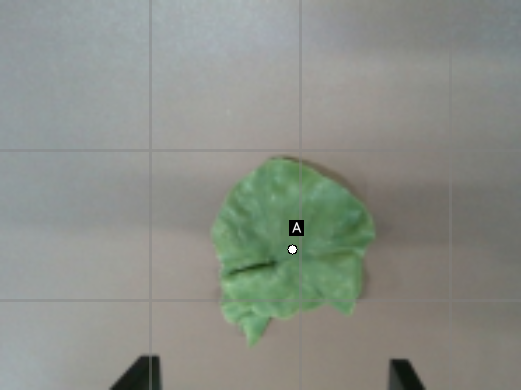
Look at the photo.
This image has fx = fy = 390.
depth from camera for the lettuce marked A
Around 24.5 cm
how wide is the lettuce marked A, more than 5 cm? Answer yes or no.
Yes
